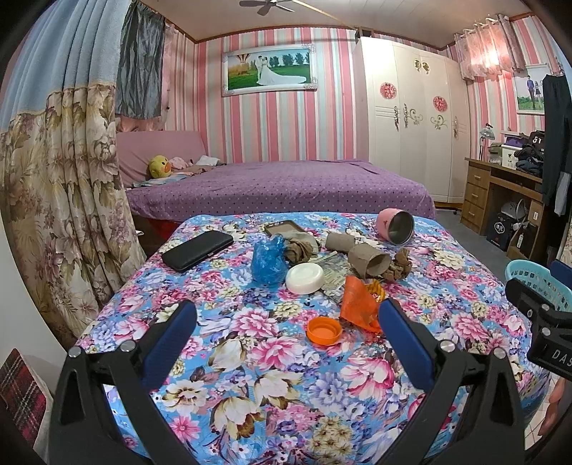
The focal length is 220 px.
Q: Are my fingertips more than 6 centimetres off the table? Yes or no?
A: yes
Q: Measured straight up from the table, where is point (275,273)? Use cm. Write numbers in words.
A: three centimetres
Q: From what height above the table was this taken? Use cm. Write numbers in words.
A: twenty-one centimetres
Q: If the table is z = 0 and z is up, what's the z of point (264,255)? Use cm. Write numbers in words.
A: five centimetres
